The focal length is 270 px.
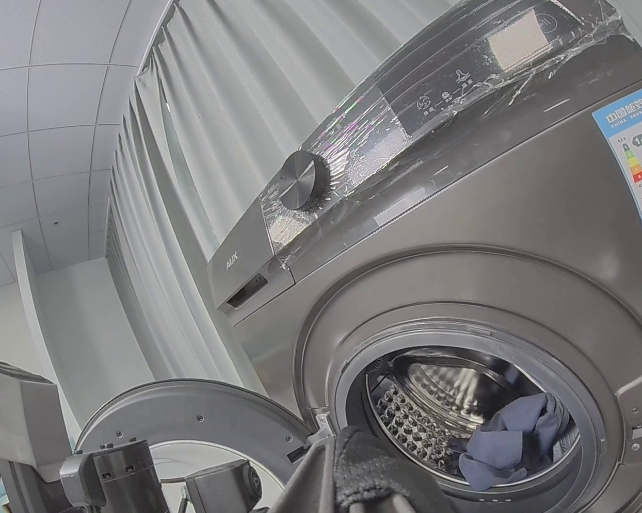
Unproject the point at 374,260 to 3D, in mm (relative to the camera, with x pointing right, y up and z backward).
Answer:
(49, -3, -241)

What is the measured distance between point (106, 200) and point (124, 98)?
1.462 metres

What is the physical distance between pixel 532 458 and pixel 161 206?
6.364 feet

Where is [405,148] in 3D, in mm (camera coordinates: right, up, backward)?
(62, 82, -193)

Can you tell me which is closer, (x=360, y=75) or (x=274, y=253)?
(x=274, y=253)

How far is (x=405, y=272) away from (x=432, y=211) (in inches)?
2.46

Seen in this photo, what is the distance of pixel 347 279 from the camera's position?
27.1 centimetres

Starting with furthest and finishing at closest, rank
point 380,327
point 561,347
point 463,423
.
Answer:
1. point 463,423
2. point 380,327
3. point 561,347

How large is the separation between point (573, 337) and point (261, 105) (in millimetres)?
1205

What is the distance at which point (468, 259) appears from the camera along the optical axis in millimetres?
194

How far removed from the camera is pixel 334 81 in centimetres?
83.5

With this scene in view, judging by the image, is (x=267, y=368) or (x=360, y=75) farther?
(x=360, y=75)

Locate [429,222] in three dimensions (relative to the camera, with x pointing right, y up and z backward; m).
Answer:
(0.084, 0.028, -0.201)

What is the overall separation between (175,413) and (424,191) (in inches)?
15.65

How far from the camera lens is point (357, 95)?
22.4 centimetres

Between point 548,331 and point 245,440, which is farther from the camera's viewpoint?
point 245,440

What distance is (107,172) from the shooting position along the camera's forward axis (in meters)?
2.355

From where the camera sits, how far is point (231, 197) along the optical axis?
126.0 cm

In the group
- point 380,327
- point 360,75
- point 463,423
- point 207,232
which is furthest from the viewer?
point 207,232

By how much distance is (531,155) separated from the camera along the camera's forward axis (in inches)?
5.73

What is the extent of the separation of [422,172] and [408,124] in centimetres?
3.8

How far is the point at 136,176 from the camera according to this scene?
5.784 ft

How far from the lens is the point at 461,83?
15.9 centimetres
